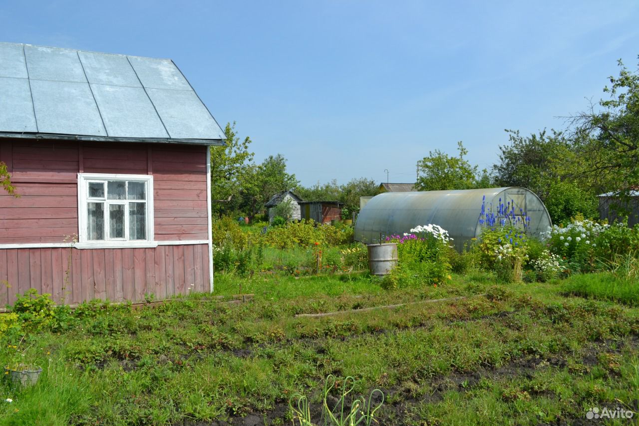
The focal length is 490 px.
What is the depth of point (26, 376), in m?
4.629
